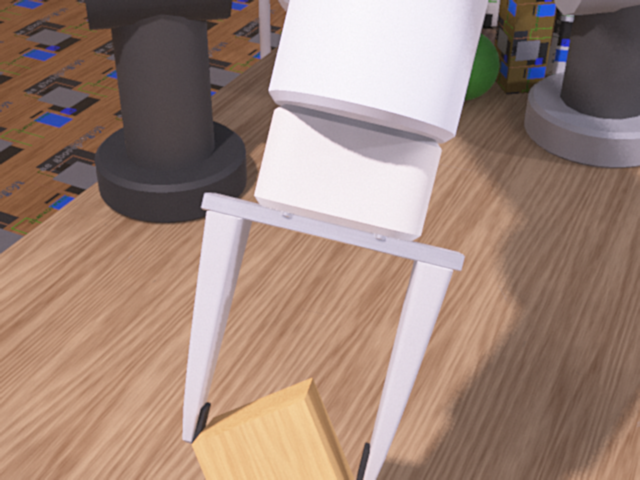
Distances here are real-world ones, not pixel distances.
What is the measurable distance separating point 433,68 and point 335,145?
0.143ft

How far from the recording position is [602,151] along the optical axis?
2.581 ft

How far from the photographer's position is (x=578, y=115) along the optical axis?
804 millimetres

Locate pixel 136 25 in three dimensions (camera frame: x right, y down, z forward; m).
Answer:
(-0.130, -0.152, 0.654)

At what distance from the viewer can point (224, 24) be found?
3.069m

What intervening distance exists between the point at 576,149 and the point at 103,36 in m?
2.437

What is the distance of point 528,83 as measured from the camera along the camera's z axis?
911 millimetres

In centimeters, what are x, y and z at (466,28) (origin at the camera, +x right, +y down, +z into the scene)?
(5.0, -7.2, 31.3)

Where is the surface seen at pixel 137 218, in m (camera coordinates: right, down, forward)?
(-0.142, -0.017, 0.721)

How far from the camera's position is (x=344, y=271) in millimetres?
675

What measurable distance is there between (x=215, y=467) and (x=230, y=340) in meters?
0.291

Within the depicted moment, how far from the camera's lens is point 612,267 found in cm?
68.2

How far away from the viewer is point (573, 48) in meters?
0.795

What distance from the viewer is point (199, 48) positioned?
0.683 metres

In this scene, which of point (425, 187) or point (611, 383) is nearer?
point (425, 187)

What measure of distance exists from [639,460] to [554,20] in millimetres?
513

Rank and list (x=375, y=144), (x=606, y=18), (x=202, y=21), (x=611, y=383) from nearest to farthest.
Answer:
(x=375, y=144)
(x=611, y=383)
(x=202, y=21)
(x=606, y=18)

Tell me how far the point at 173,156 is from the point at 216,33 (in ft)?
7.810

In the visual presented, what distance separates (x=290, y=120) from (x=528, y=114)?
0.554 metres

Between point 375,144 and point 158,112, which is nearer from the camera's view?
point 375,144

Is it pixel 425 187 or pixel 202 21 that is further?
pixel 202 21

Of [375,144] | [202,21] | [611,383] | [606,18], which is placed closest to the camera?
[375,144]

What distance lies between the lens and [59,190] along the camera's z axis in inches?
87.17
